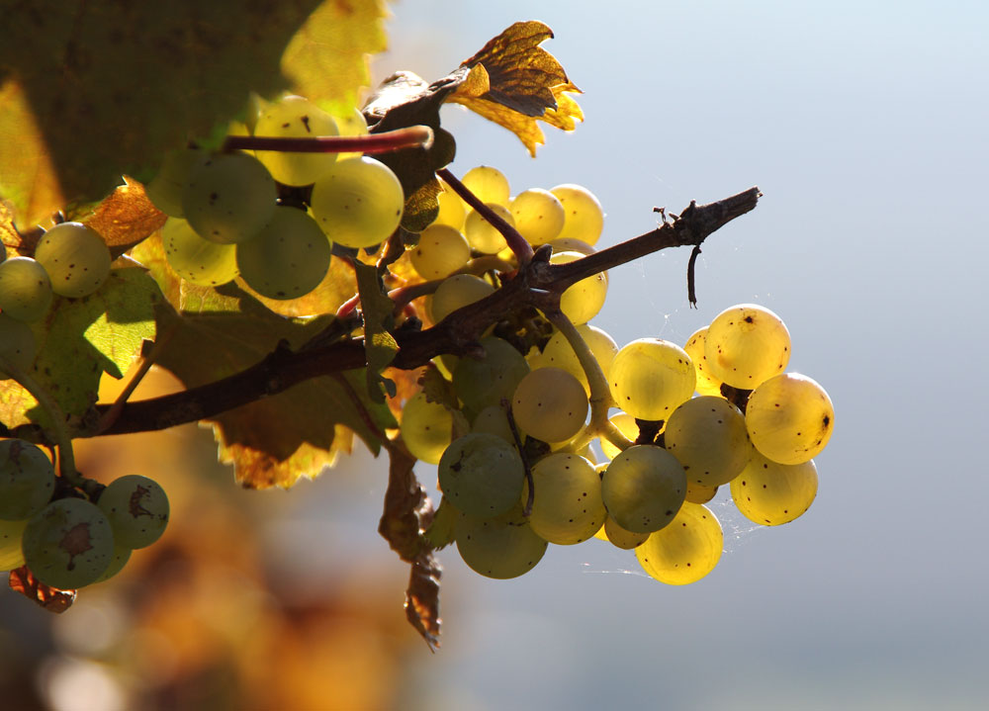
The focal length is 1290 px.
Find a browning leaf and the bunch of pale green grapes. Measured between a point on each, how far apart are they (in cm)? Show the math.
Browning leaf: pixel (40, 590), depth ≈ 21.4 cm
Bunch of pale green grapes: pixel (556, 406), depth ≈ 20.3 cm
Difference in the image plane ≈ 9.0 cm
Depth difference = 21.4 − 20.3 = 1.1 cm
Distance = √(difference in the image plane² + depth difference²) = √(9.0² + 1.1²) = 9.1 cm
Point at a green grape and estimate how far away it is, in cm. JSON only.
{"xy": [229, 198], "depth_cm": 17.5}
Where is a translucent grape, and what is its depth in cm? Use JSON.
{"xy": [566, 499], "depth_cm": 20.1}
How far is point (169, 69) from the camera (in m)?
0.178
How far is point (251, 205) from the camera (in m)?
0.177
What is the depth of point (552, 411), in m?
0.203
